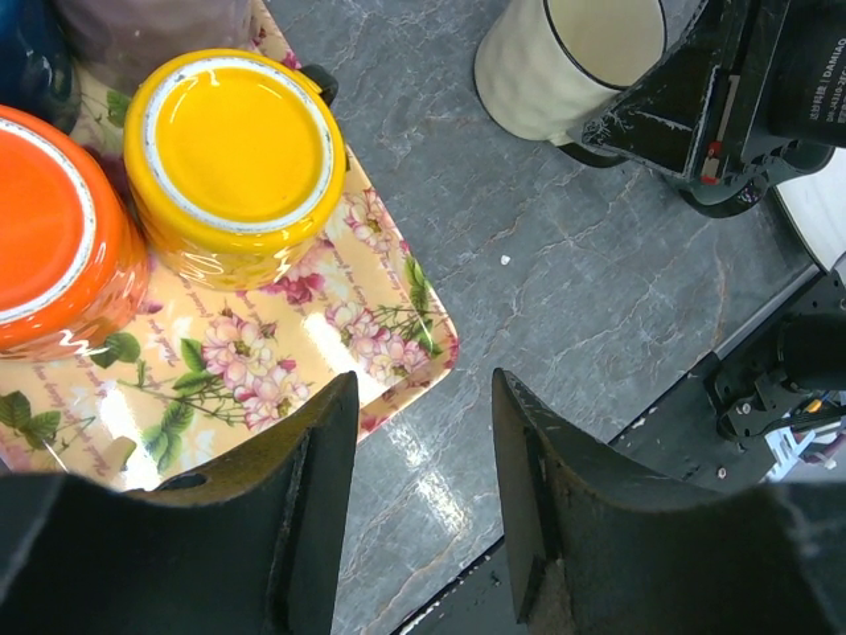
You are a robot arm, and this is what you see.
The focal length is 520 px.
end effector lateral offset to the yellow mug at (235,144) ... Left: 7.3 centimeters
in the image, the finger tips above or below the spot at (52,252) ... Below
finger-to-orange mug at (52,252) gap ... 13.0 centimeters
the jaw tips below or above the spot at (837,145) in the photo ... Below
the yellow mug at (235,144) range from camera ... 19.7 centimeters
